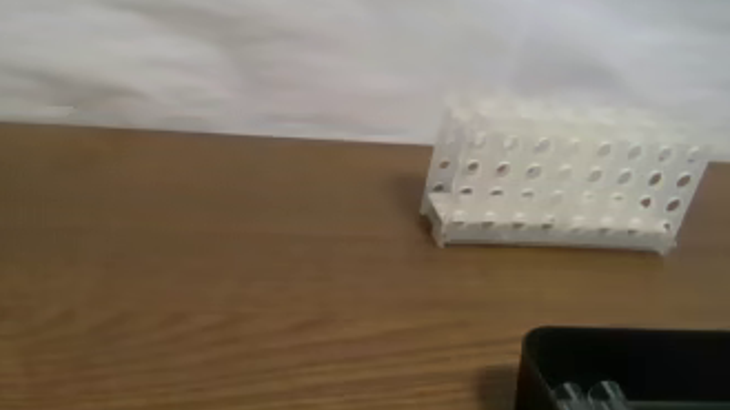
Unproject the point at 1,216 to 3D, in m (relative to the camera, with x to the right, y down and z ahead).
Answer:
(-0.245, 0.007, 0.455)

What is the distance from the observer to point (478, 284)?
48.0 centimetres

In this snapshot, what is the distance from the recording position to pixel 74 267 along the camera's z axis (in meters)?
0.418

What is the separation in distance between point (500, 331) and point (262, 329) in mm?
142

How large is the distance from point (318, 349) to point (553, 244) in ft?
0.741

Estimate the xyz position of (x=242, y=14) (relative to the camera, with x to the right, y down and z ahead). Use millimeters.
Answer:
(-102, -158, 589)

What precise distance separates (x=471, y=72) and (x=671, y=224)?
0.691ft

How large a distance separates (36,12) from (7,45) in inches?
1.50

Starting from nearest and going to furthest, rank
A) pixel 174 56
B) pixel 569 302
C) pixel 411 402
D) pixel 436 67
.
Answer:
1. pixel 411 402
2. pixel 569 302
3. pixel 174 56
4. pixel 436 67

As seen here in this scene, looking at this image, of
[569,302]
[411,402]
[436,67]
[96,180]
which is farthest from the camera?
[436,67]

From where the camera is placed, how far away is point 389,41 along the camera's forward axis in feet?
2.052

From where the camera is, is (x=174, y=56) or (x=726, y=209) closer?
(x=174, y=56)

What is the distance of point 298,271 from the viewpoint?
45.6 cm

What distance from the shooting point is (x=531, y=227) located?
526 millimetres

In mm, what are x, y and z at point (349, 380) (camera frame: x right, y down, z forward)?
(-9, 91, 374)

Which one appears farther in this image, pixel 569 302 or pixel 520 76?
pixel 520 76

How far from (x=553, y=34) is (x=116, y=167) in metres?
0.389

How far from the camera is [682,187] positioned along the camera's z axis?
1.750 feet

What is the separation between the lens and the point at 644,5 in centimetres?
66.0

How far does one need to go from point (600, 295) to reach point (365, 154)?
0.232 m

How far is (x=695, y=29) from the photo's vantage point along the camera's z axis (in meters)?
0.681

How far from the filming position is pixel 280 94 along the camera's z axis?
0.629 metres

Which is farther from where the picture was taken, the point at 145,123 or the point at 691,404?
the point at 145,123
